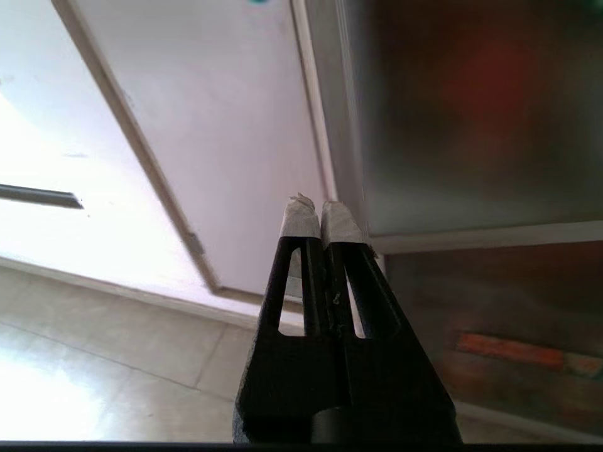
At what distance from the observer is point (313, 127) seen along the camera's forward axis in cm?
88.0

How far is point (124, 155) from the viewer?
44.05 inches

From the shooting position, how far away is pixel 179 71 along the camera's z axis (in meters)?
0.89

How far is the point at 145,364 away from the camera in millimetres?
1581

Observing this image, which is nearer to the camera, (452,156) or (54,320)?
(452,156)

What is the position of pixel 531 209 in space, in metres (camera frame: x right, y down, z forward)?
(0.327, -0.024, 0.594)

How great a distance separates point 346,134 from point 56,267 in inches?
73.68

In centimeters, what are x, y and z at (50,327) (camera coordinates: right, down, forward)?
(-114.8, 46.3, 180.0)

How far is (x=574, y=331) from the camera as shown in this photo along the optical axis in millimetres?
738

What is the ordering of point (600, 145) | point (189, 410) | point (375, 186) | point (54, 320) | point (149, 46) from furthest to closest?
point (54, 320) > point (189, 410) > point (149, 46) > point (375, 186) > point (600, 145)

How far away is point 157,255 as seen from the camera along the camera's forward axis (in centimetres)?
147.6

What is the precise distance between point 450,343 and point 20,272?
2197 millimetres

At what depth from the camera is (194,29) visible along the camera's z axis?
2.636 feet

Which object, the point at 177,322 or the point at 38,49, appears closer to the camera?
the point at 38,49

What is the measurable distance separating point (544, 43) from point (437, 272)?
0.41 meters

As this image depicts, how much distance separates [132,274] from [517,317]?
4.708 ft

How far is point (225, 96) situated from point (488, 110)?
1.850ft

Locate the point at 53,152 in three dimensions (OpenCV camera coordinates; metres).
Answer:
(-0.769, -0.229, 1.223)

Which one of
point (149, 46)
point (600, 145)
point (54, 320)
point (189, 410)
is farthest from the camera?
point (54, 320)

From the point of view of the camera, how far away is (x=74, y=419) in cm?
146.7

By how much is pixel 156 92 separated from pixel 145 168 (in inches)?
10.15

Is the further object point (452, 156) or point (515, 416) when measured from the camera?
point (515, 416)

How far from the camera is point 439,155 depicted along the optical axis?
607 millimetres
